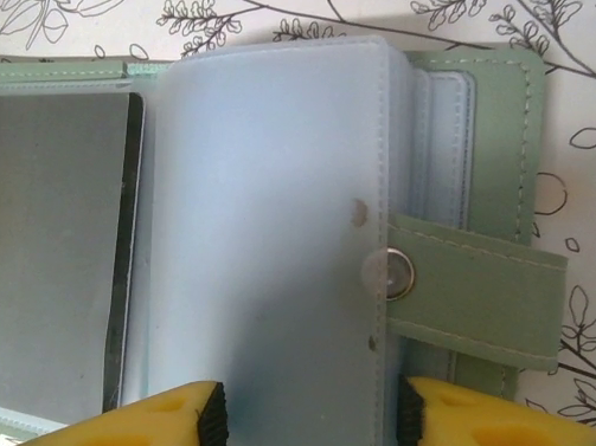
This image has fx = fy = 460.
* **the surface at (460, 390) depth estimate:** 8.1 cm
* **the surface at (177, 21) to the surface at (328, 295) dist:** 8.4 cm
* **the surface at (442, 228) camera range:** 8.9 cm
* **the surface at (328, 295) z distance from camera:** 9.1 cm
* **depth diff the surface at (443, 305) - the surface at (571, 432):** 2.4 cm
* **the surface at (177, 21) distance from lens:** 12.2 cm
